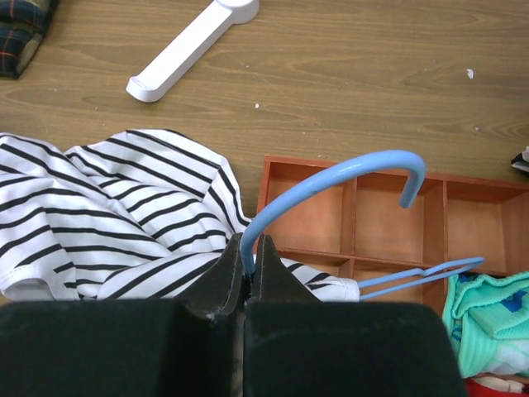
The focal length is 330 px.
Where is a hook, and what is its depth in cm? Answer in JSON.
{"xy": [364, 165], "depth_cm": 8.5}
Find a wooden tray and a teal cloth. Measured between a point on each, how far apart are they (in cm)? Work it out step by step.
Wooden tray: at (351, 231), depth ≈ 29.9 cm
Teal cloth: at (485, 313), depth ≈ 24.9 cm
Difference in the image plane ≈ 10.9 cm
Depth difference = 29.9 - 24.9 = 5.0 cm
Distance = √(difference in the image plane² + depth difference²) = √(10.9² + 5.0²) = 12.0 cm
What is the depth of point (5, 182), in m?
0.269
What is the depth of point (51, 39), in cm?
41.7
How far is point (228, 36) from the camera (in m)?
0.416
